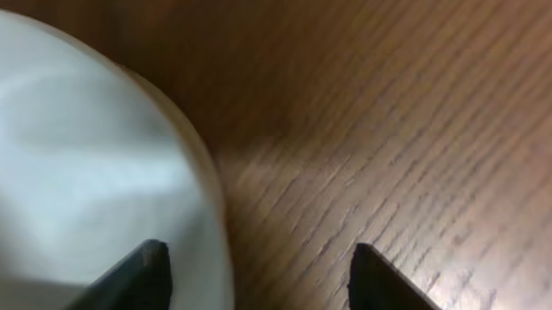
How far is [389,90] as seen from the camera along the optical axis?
124 mm

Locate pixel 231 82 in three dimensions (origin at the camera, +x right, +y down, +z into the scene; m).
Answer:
(-0.013, -0.021, 0.128)

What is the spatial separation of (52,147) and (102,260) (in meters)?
0.038

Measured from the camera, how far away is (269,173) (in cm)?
13.3

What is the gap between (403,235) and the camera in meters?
0.133

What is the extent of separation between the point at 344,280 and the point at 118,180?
0.074 m

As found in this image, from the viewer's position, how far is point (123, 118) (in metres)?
0.121

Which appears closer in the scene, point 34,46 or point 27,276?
point 34,46

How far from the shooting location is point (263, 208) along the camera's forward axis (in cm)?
13.6

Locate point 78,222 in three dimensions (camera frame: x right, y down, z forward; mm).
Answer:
(-61, 20, 134)

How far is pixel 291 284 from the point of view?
14.1cm

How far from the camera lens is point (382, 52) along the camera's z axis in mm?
122

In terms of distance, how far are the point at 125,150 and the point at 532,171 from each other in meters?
0.114

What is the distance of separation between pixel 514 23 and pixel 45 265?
154mm

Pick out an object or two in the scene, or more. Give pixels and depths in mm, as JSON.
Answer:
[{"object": "cup", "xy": [2, 174], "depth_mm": 131}]

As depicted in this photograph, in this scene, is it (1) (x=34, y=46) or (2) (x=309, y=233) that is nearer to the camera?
(1) (x=34, y=46)

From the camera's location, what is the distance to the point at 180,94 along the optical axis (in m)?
0.130
